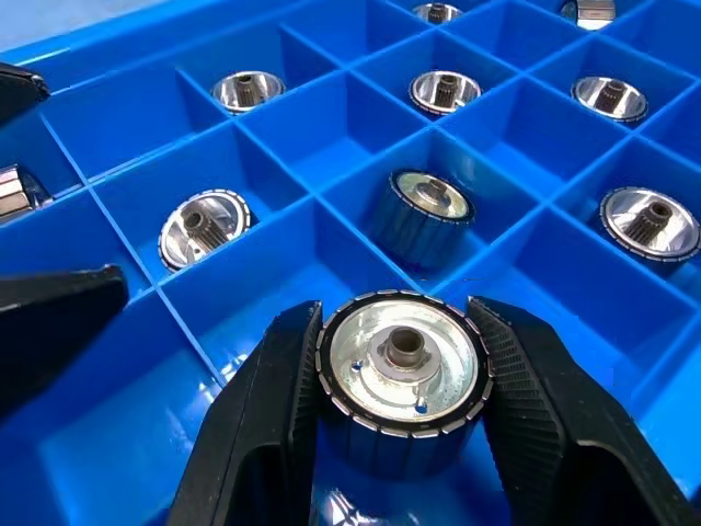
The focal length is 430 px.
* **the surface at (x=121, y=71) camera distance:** 0.17 m
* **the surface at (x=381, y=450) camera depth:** 0.08 m
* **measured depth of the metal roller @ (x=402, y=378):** 0.08 m
